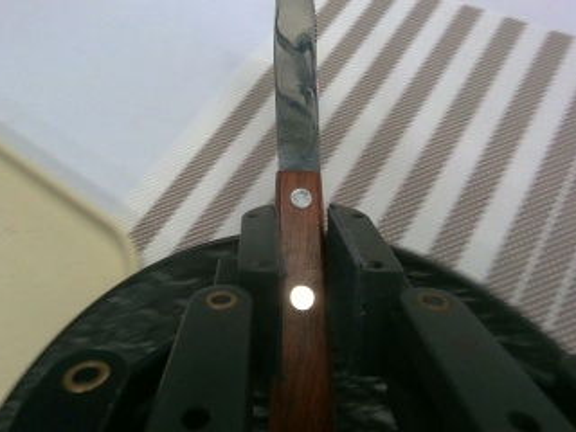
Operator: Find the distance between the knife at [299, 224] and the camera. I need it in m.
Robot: 0.099 metres.
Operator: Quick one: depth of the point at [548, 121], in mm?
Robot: Depth: 183 millimetres.
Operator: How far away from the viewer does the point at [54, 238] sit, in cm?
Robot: Approximately 17.1 centimetres.
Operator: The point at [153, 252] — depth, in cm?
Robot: Roughly 16.8 centimetres from the viewpoint.
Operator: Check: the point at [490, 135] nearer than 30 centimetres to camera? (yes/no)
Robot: Yes
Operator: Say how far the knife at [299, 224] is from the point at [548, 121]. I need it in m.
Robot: About 0.150 metres, straight-line.
